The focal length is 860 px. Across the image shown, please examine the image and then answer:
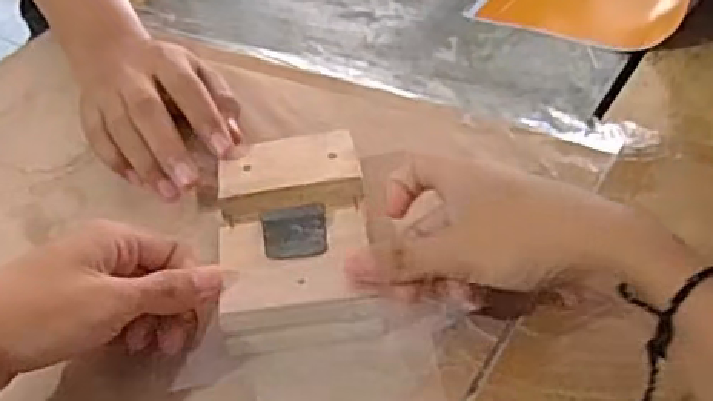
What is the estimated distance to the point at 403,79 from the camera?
0.601m

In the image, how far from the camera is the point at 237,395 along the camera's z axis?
0.407 metres

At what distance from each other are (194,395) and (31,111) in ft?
0.991

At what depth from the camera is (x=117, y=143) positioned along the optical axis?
1.638 ft

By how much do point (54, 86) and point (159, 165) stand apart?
0.202 meters

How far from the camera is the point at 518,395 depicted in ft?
1.280

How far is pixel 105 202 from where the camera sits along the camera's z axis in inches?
20.75

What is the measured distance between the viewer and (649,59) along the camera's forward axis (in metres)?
0.589

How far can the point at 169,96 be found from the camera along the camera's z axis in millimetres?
503

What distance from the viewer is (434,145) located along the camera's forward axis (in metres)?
0.521

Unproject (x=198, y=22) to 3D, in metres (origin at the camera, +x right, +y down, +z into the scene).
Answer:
(-0.129, -0.146, 0.693)

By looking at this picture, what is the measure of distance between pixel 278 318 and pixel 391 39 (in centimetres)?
30.2

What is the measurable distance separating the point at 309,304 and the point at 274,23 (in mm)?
334

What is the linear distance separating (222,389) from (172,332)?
0.117 feet

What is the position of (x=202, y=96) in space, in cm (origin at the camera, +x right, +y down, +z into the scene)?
(-9.1, -6.2, 50.0)

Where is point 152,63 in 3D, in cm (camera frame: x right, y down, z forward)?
(-12.4, -8.3, 51.7)

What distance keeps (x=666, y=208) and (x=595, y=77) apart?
14.0cm

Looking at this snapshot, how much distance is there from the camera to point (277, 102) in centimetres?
58.3
